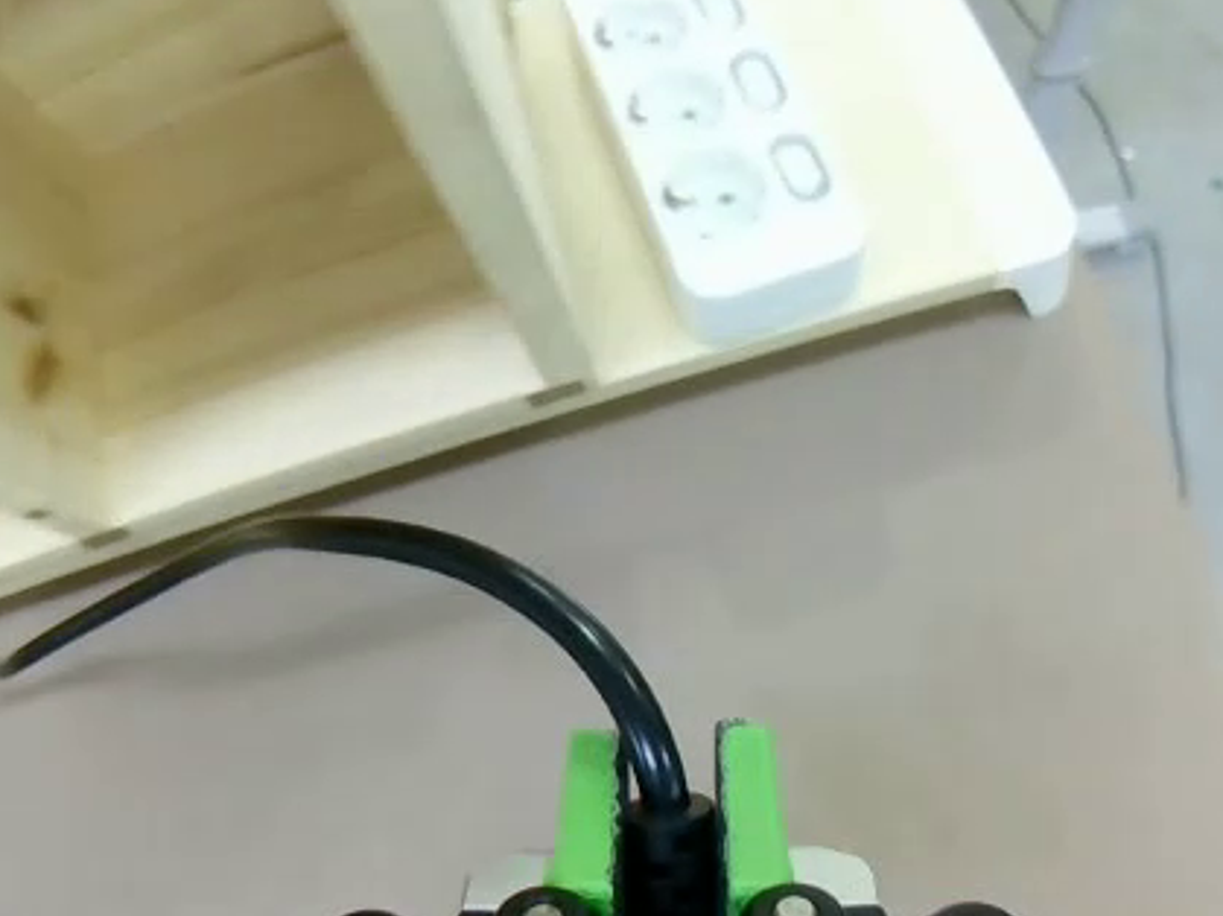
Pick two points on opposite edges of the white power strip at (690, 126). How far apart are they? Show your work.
Actual size ≈ 6.6 cm
Edge pixels: (622, 153), (786, 90)
Size in the image = √((786 - 622)² + (153 - 90)²) = 176 px
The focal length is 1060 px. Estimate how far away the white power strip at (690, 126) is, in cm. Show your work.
Depth = focal length · actual size / size in the image = 1060 · 6.6 / 176 = 39.8 cm
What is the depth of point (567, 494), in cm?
43.4
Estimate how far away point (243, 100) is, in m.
0.41
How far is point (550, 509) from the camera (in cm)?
43.3
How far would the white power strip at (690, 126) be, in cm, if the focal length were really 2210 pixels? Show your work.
Depth = focal length · actual size / size in the image = 2210 · 6.6 / 176 = 82.9 cm
